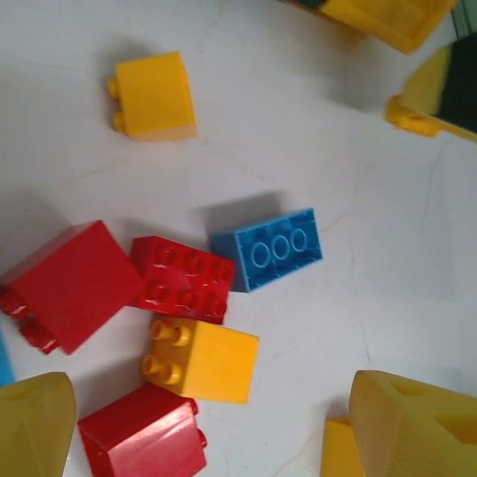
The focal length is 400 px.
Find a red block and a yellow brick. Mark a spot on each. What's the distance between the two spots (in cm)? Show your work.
Red block: pixel (65, 290), depth ~ 13.6 cm
Yellow brick: pixel (200, 360), depth ~ 16.9 cm
Offset across the image ~ 5.7 cm
Depth offset = 16.9 - 13.6 = 3.3 cm
Straight-line distance = sqrt(offset across the image**2 + depth offset**2) = sqrt(5.7**2 + 3.3**2) = 6.6 cm
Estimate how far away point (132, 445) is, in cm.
14.8
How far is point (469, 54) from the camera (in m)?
0.191
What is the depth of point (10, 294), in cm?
13.1
